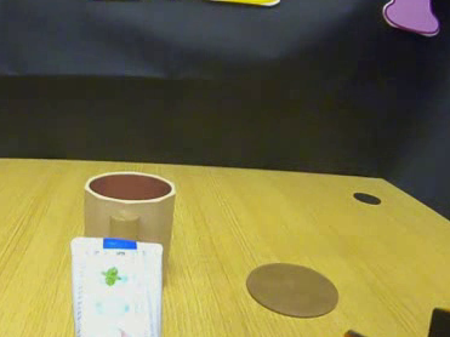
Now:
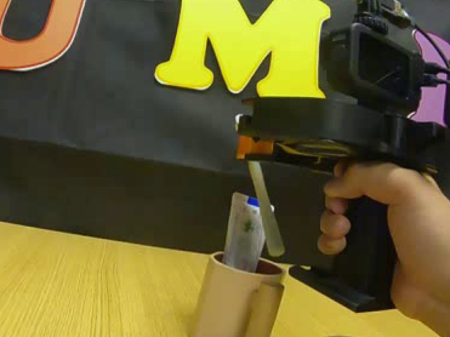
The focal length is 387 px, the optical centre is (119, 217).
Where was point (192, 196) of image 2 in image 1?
[141, 106]
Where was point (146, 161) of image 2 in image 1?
[88, 79]
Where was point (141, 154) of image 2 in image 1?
[81, 73]
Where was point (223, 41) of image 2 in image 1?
out of view
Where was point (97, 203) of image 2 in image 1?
[47, 127]
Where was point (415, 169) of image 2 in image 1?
moved
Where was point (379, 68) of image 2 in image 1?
moved
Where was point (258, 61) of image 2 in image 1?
out of view
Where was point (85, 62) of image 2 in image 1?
out of view
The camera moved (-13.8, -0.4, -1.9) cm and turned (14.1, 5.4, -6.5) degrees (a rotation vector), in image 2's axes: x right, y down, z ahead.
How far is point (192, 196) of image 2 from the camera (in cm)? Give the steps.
Same point in image 1: (141, 106)
Lens distortion: too large to triangulate
Depth by eye ~ 68.1 cm
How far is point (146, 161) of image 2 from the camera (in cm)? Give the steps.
Same point in image 1: (88, 79)
Lens distortion: too large to triangulate
Depth by eye ~ 67.2 cm
